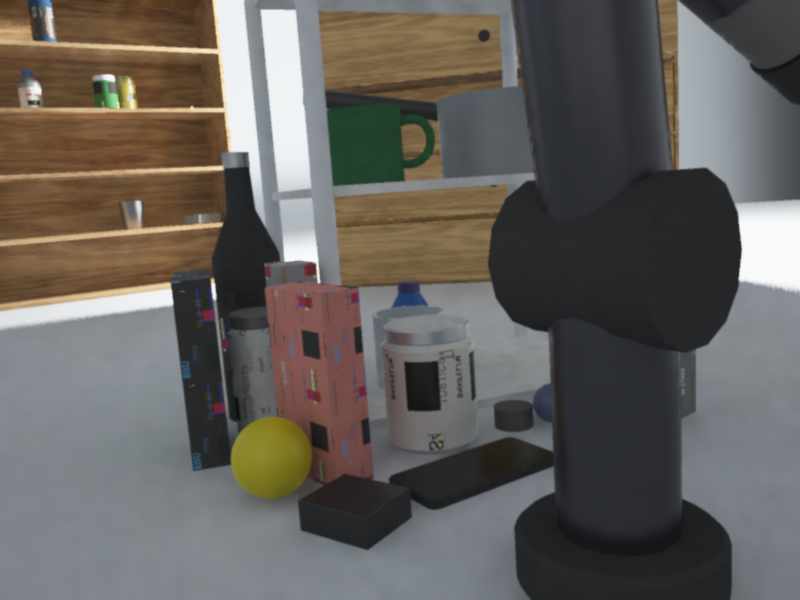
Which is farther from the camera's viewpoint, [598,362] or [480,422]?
[480,422]

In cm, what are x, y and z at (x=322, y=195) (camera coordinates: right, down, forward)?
(-7.5, -10.2, 68.5)

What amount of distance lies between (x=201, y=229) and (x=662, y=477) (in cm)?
217.1

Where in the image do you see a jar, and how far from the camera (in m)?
(429, 383), 0.645 m

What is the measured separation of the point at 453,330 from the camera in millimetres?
649

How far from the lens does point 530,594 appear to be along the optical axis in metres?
0.415

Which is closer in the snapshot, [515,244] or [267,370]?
[515,244]

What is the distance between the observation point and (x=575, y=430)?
399 millimetres

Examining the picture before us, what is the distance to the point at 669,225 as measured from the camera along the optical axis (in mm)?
348

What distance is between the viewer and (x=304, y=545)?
0.506m

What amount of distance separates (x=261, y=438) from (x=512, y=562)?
0.220 meters

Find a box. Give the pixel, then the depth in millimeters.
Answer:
[355,510], 500 millimeters

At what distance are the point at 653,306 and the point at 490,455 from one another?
316 millimetres

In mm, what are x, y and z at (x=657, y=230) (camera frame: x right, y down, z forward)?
(125, -34, 342)

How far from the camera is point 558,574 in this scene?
1.281ft

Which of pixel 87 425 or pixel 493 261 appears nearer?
pixel 493 261

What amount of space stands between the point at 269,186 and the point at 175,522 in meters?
0.499

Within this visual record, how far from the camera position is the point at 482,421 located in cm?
74.4

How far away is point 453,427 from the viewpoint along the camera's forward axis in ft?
2.151
